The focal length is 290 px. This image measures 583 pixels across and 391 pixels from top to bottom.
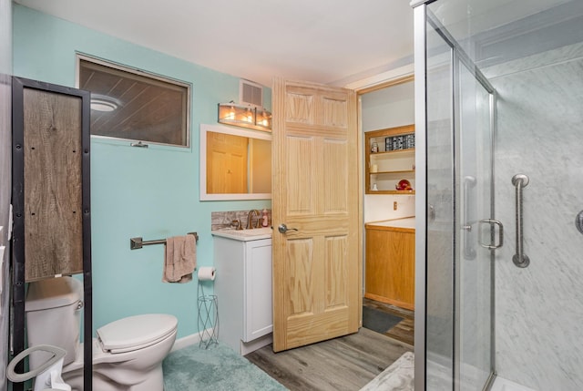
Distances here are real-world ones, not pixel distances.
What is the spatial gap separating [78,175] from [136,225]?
33.0 inches

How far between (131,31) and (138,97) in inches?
16.8

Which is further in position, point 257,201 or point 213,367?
point 257,201

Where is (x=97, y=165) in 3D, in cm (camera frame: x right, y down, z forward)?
(-128, -20, 192)

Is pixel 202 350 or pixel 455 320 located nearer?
pixel 455 320

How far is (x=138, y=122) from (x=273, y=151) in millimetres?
1003

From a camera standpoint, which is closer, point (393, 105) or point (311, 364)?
point (311, 364)

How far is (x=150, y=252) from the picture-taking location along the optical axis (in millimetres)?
2162

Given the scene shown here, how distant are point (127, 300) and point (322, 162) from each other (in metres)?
1.78

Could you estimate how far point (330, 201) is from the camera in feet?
8.11

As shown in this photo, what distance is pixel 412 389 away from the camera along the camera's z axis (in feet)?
5.91

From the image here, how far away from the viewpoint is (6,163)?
1022 mm

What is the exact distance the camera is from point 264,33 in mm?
1966

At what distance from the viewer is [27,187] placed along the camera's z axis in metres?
1.20

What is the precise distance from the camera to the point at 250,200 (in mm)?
2771

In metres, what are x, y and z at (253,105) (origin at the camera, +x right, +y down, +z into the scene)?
(-0.36, -0.85, 2.75)

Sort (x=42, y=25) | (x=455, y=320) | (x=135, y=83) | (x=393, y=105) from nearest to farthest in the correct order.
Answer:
(x=455, y=320) → (x=42, y=25) → (x=135, y=83) → (x=393, y=105)

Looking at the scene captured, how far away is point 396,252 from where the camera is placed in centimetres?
317

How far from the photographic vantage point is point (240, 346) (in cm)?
222

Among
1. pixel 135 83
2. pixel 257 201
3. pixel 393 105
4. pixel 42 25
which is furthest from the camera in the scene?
pixel 393 105

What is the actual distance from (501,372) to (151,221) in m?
2.57

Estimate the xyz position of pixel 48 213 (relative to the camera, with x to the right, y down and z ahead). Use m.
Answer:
(-1.03, 0.08, 1.24)

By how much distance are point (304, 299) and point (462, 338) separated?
3.96 feet
